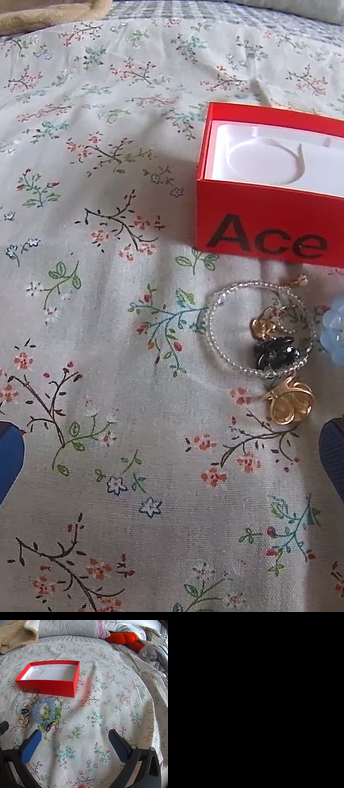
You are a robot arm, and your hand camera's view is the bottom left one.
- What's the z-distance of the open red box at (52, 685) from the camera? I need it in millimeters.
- 175 mm
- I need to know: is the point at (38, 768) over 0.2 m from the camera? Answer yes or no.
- no
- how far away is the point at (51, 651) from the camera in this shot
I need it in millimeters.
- 361 mm
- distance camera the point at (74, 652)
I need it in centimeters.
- 37.8 cm
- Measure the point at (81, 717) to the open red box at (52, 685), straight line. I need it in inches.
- 4.0 in
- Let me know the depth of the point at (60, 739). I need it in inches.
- 5.9 in
